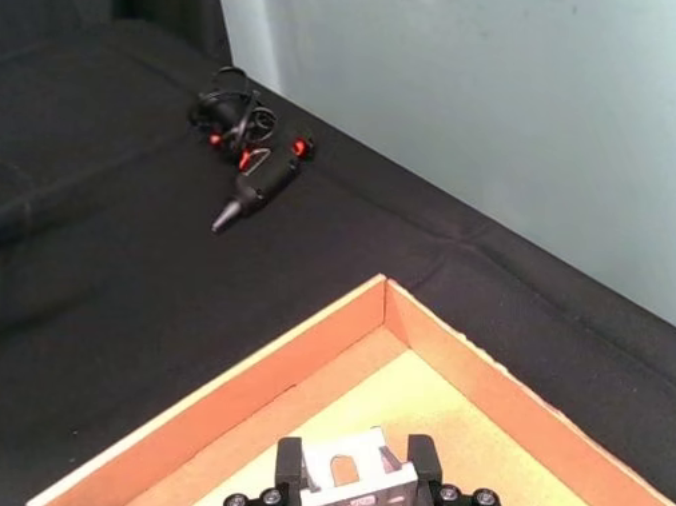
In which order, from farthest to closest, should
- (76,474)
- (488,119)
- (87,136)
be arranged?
(488,119), (87,136), (76,474)

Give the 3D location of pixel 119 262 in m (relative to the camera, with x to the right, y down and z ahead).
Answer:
(-0.152, 0.007, 0.359)

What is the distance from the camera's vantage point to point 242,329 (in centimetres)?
31.8

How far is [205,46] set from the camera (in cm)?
86.5

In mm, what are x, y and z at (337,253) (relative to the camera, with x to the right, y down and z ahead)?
(-1, 0, 361)

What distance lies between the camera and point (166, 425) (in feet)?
0.76

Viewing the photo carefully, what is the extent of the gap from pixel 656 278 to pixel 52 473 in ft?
2.05

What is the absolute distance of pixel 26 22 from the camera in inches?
26.28

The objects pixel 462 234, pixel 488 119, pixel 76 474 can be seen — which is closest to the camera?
pixel 76 474

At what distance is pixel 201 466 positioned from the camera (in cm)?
25.3

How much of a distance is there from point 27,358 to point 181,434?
12.9cm

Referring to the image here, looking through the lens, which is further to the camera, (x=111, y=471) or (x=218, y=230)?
(x=218, y=230)

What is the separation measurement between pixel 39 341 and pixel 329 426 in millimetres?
187

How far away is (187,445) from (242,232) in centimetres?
16.8

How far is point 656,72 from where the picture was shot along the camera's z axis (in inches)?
20.05

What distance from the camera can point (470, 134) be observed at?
72.3cm

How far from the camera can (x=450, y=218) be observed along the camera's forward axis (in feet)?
1.25

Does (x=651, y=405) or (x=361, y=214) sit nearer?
(x=651, y=405)

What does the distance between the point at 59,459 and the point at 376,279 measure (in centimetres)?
19.0

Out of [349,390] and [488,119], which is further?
[488,119]

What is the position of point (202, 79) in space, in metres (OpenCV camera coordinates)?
(-0.141, -0.180, 0.545)

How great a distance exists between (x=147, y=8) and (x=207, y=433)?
2.333 ft

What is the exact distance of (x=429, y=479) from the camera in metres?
0.14
